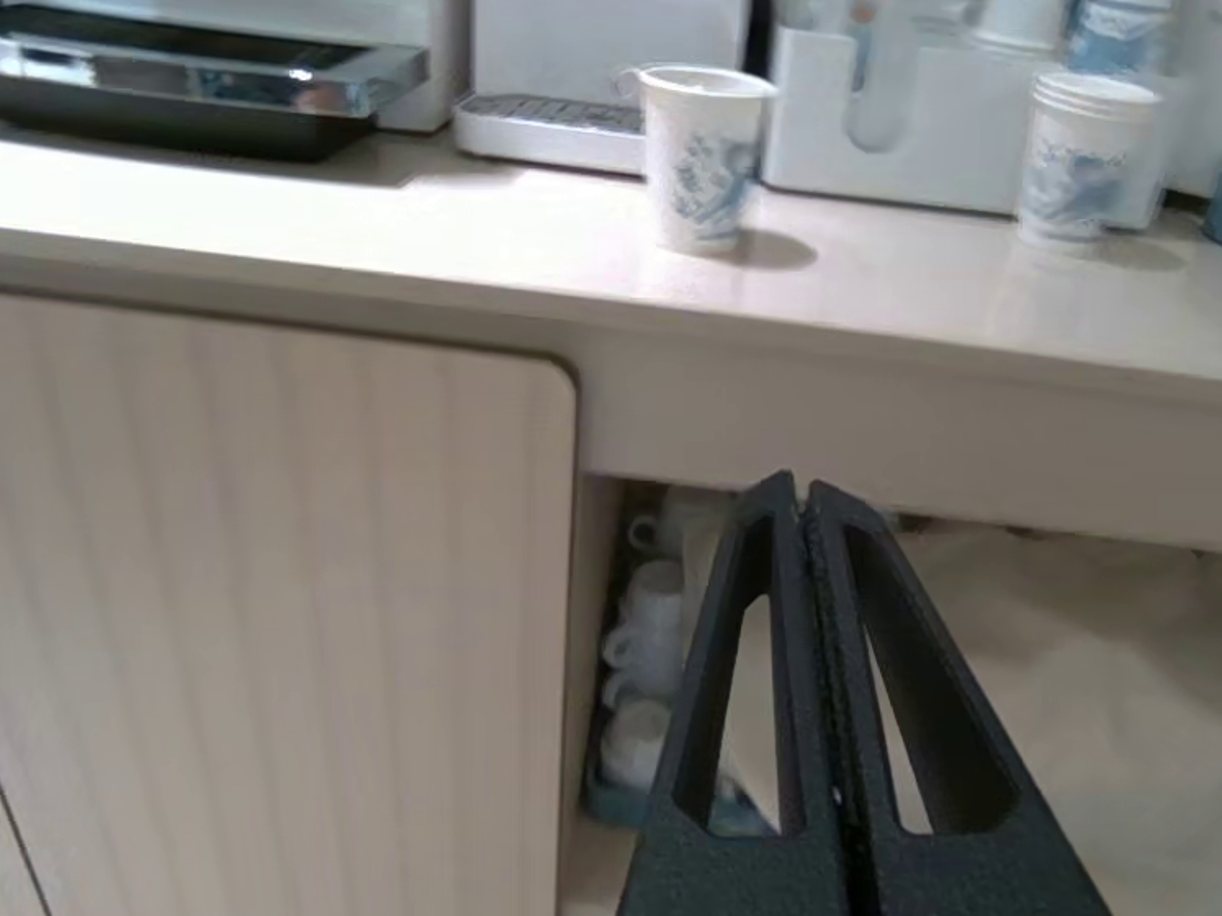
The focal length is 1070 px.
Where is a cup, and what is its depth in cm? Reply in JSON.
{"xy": [704, 102], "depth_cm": 56.2}
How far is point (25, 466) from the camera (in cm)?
61.1
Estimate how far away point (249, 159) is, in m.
0.675
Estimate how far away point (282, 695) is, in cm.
69.5
